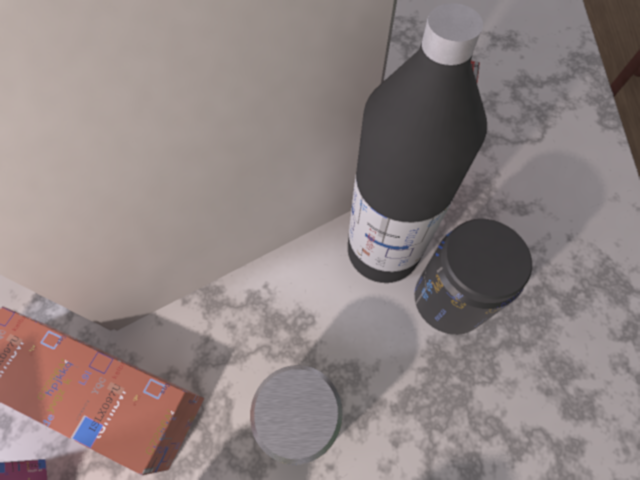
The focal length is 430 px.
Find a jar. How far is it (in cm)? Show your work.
Location: (472, 276)
Edge pixels: (443, 239), (497, 312)
Apparent size = sqrt((497 - 443)^2 + (312 - 239)^2) = 91 px
Physical size: about 7.8 cm
Depth = focal length * physical size / apparent size = 430 * 7.8 / 91 = 36.9 cm
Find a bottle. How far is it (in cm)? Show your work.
Location: (416, 147)
Edge pixels: (363, 113), (468, 169)
Apparent size = sqrt((468 - 363)^2 + (169 - 113)^2) = 119 px
Physical size: about 8.4 cm
Depth = focal length * physical size / apparent size = 430 * 8.4 / 119 = 30.4 cm
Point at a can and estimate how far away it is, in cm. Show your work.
Location: (296, 414)
Edge pixels: (250, 415), (342, 415)
Apparent size = 342 - 250 = 92 px
Physical size: about 7.2 cm
Depth = focal length * physical size / apparent size = 430 * 7.2 / 92 = 33.7 cm
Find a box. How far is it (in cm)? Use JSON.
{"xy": [92, 395], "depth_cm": 38.7}
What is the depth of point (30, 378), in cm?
39.4
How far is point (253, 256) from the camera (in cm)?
50.5
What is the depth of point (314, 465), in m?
0.42
